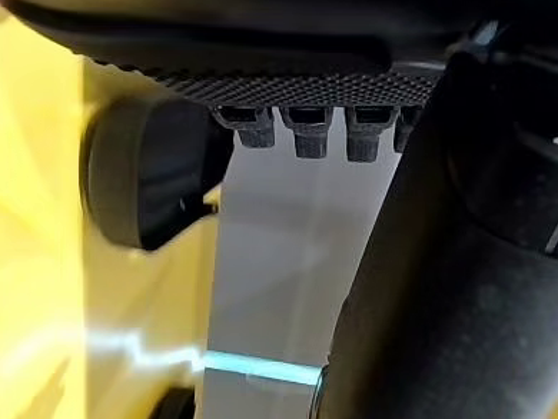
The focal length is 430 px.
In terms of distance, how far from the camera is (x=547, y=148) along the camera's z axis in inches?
1.89

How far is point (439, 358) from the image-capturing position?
7.1 cm

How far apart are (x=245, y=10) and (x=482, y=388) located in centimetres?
7.5

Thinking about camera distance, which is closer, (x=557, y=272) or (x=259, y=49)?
(x=557, y=272)

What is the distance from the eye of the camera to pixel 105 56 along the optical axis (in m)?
0.088

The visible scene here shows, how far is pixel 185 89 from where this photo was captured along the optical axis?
97 millimetres

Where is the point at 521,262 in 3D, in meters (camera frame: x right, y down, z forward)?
(0.034, 0.008, 0.057)

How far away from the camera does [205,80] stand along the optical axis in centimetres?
9.6

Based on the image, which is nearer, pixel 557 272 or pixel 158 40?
pixel 557 272

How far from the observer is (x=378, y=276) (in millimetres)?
79

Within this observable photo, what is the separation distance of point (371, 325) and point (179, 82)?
0.064 m

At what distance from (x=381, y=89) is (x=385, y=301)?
0.138 ft

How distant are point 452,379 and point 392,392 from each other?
1.2 centimetres

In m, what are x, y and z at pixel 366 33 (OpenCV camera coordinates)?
(0.014, -0.027, 0.065)

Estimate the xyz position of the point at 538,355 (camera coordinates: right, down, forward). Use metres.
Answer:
(0.042, 0.024, 0.065)

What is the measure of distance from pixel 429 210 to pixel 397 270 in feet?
0.047

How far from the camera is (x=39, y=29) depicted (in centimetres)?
8.2

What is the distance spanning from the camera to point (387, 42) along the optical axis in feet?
0.215

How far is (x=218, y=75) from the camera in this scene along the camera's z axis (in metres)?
0.094
